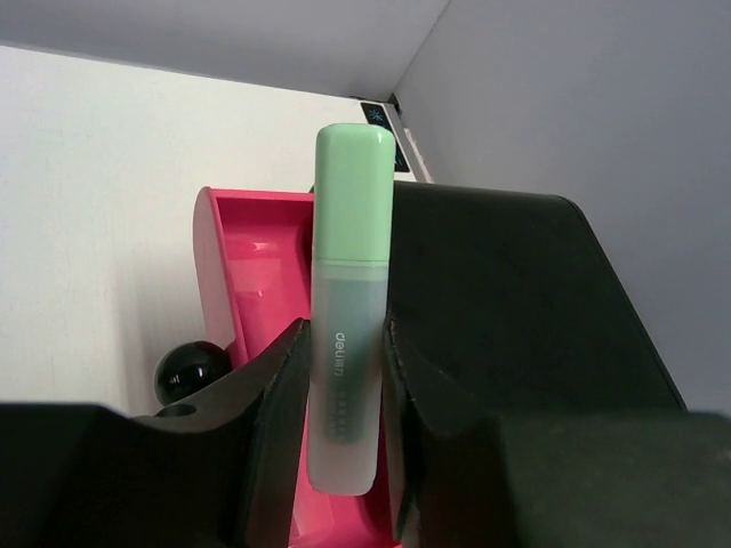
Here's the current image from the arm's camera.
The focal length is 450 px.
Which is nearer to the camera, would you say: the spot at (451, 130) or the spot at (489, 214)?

the spot at (489, 214)

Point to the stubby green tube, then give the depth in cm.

(353, 228), 14 centimeters

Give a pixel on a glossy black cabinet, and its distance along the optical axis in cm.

(501, 297), 23 centimeters

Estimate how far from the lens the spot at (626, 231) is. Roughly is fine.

38 centimeters

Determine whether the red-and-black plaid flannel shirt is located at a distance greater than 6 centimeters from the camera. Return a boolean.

red-and-black plaid flannel shirt not found

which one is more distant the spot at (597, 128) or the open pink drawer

the spot at (597, 128)

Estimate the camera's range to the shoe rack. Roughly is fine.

not in view

